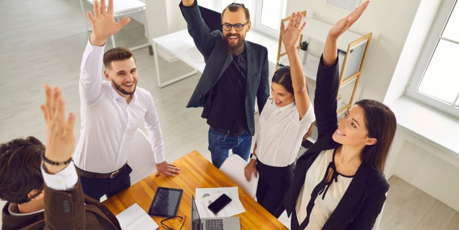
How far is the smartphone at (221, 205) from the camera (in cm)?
198.5
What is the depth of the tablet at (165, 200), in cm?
199.6
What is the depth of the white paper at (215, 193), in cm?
202.3
